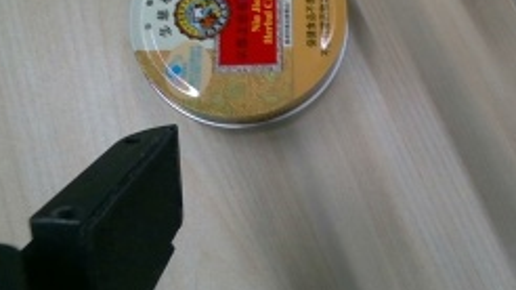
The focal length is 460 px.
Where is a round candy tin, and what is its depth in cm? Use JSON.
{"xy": [240, 22], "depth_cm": 14.6}
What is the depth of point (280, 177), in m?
0.157
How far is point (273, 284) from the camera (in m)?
0.149
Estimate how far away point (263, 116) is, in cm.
14.1
